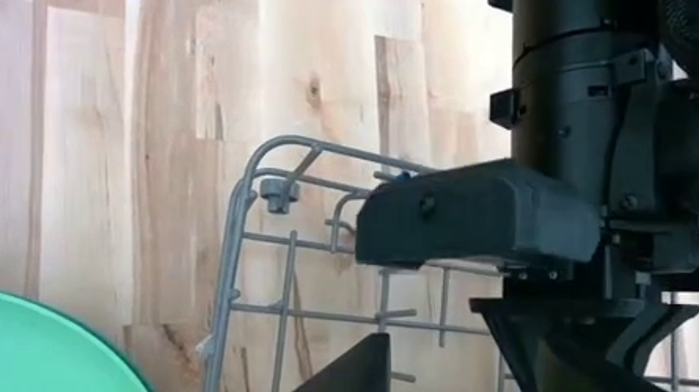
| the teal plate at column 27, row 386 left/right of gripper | Left. |
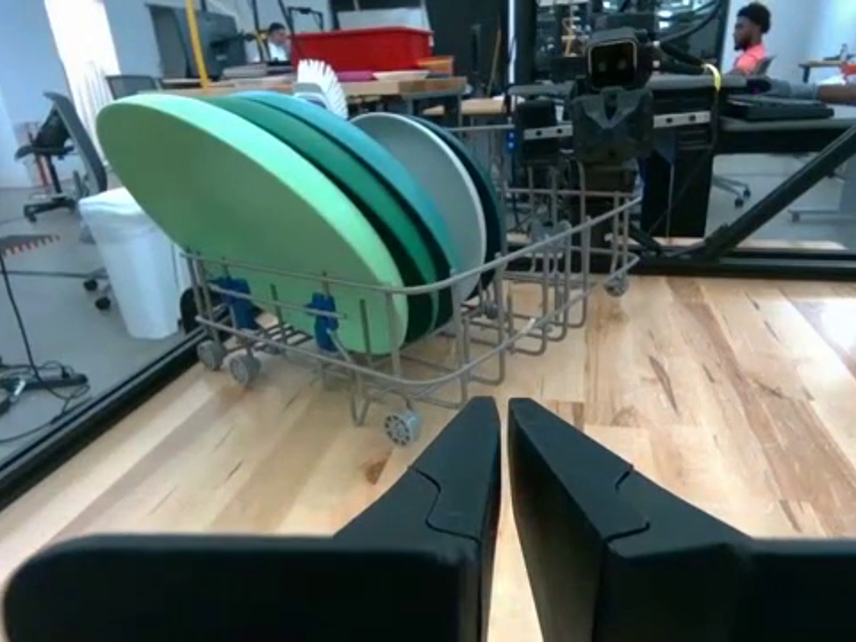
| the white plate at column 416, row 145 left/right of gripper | Left. |
